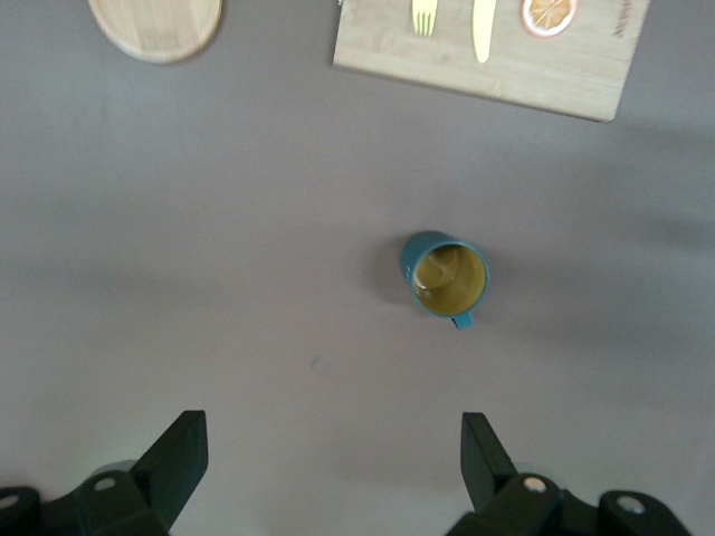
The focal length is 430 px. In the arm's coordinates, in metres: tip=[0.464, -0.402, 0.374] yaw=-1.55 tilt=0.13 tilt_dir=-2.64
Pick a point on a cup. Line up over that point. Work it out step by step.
Cup: pixel (445, 270)
Where the gripper would land: (334, 262)
Gap right in the image ≈ 0.136 m
Gap up in the image ≈ -0.013 m
Image right, in the arm's axes = (cos(yaw), sin(yaw)) = (cos(-1.55), sin(-1.55)) = (0.021, -1.000)
Image up, in the arm's axes = (-sin(yaw), cos(yaw)) = (1.000, 0.021)
Move = gap right · image right + gap up · image up = 0.136 · (0.021, -1.000) + (-0.013) · (1.000, 0.021) = (-0.010, -0.136) m
New position = tip + move = (0.464, -0.402) + (-0.010, -0.136) = (0.454, -0.538) m
Distance to move = √((-0.010)² + (-0.136)²) = 0.136 m
Lined up before the move (within 0.02 m)? 0.136 ≥ 0.02, so no
